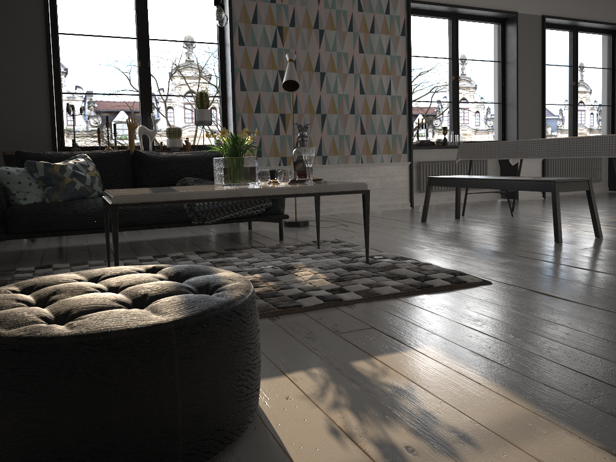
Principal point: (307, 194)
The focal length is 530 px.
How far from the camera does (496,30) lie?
775cm

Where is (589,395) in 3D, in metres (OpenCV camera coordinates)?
(0.76, 0.54, 1.43)

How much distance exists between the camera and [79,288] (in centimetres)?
133

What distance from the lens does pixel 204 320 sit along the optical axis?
3.67 feet

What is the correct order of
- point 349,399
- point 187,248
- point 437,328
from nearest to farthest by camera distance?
point 349,399 < point 437,328 < point 187,248

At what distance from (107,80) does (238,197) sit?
34.4 metres

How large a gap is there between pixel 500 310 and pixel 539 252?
1469 millimetres

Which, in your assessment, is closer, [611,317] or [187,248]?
[611,317]

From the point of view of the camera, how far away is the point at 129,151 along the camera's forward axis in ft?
14.5

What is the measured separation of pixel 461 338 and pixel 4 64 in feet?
15.9

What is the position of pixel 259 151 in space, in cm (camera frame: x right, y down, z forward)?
(-54, -48, 598)

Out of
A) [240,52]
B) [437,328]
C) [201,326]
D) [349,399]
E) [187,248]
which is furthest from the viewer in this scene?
[240,52]

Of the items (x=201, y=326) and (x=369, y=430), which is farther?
(x=369, y=430)

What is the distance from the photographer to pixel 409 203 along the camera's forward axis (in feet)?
22.3

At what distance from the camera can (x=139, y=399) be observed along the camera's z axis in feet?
3.35

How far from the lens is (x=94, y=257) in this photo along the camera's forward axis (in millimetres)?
3834

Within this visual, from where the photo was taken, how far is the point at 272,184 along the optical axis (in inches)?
131

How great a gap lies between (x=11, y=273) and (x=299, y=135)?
197 centimetres

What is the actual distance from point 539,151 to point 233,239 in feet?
9.20

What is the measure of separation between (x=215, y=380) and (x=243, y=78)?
5.05 m

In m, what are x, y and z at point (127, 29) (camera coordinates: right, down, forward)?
(-11.68, -10.65, 34.39)

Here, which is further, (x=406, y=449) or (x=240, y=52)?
(x=240, y=52)

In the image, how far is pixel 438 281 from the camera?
105 inches
